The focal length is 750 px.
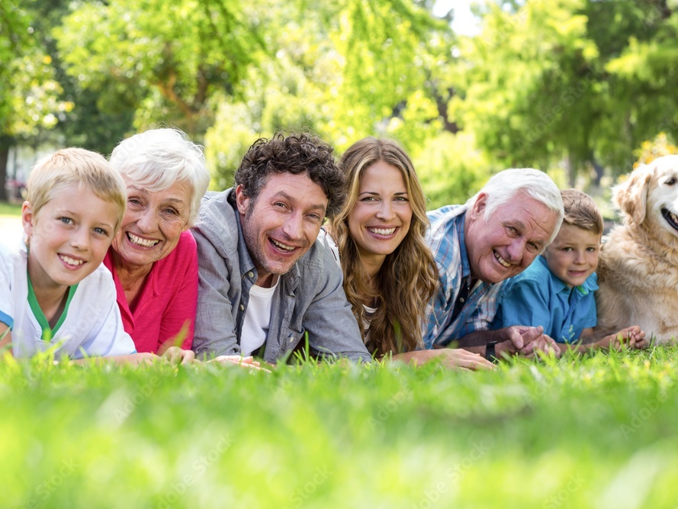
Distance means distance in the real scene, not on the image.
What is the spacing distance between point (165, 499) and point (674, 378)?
2077 millimetres

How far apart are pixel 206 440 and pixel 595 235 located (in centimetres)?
442

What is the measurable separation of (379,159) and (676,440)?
3.11 metres

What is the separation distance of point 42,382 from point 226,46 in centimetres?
970

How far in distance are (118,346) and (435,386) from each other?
5.34ft

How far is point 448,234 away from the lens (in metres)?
5.10

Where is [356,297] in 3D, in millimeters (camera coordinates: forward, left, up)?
(4749, -111, -274)

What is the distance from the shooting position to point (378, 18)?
32.0 ft

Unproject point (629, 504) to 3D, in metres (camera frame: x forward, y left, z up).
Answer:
(1.30, -0.50, -0.43)

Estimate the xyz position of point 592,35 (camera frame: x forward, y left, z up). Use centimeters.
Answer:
(1931, -655, 565)

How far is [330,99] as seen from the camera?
20490 millimetres

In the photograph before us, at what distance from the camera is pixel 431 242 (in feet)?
16.5

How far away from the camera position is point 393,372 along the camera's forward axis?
281cm

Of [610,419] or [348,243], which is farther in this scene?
[348,243]

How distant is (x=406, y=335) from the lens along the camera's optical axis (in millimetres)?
4795

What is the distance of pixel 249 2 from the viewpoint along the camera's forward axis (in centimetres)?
2280

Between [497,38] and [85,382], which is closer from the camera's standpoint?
[85,382]

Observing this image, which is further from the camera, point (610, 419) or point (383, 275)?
point (383, 275)

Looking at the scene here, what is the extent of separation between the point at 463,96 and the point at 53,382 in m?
22.6

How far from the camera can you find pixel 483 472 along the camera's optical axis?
1.46 metres

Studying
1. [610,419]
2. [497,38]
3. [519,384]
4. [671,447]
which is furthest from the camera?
[497,38]

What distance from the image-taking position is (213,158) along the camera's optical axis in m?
20.3

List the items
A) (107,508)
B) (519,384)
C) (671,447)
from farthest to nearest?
1. (519,384)
2. (671,447)
3. (107,508)
